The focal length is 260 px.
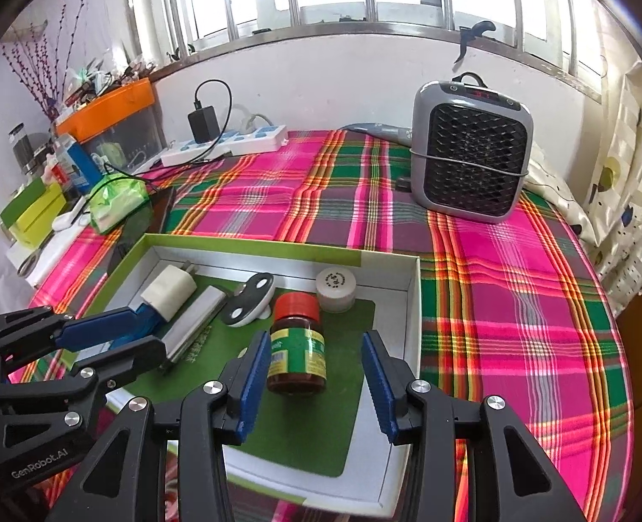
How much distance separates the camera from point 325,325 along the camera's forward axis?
0.546 feet

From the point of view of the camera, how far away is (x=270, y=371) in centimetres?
12.1

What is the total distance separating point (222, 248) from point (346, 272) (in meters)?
0.098

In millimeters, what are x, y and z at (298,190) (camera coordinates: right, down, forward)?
(-25, -79, 283)

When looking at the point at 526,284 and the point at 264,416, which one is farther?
the point at 526,284

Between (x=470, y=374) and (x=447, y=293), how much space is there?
0.064m

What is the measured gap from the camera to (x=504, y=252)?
7.90 inches

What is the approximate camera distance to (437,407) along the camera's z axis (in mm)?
65

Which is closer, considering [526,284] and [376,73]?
[526,284]

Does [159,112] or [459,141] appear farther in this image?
[159,112]

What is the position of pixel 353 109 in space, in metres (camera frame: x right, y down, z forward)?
(0.062, -0.285, 0.428)

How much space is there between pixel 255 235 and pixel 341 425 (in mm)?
180

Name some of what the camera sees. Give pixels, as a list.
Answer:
- box (413, 309)

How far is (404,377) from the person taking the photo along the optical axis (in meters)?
0.083

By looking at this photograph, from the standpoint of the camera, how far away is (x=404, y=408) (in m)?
0.070

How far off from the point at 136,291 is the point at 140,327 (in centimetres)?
6.3

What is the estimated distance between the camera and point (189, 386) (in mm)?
140

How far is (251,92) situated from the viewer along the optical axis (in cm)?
44.1
